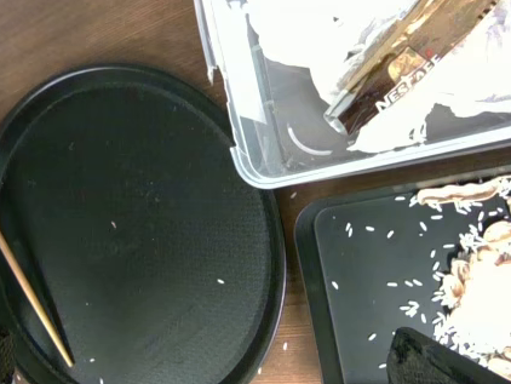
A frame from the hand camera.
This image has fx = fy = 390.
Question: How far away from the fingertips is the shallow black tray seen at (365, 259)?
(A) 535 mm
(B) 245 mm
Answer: (B)

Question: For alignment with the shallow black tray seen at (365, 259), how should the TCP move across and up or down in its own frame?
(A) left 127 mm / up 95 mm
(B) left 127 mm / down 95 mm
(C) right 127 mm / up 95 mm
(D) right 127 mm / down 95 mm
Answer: (D)

